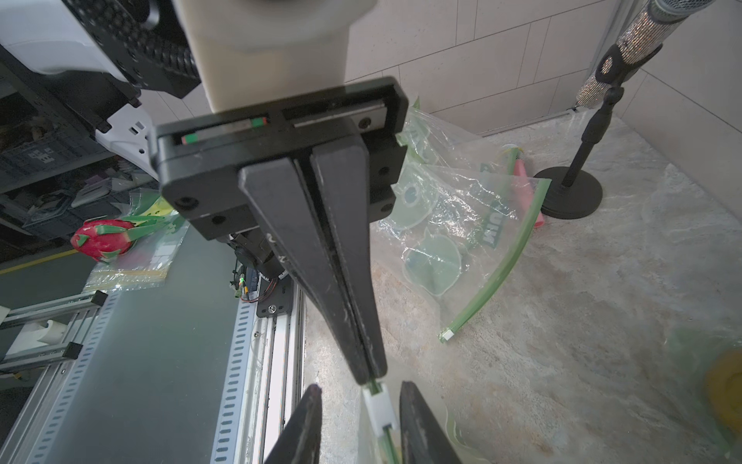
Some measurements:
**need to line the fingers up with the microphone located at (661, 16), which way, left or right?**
Looks like right.

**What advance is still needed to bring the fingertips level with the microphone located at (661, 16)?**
That'd be 272 mm.

